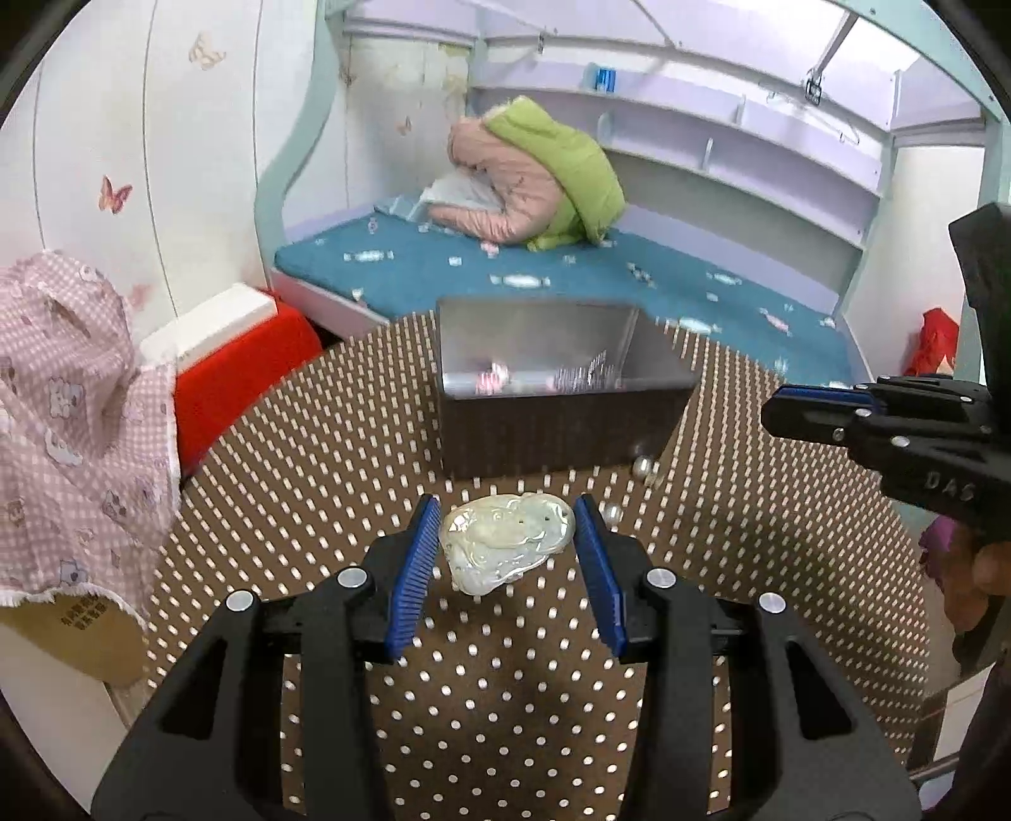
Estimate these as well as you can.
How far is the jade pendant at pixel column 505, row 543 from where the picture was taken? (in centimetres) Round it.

About 11 cm.

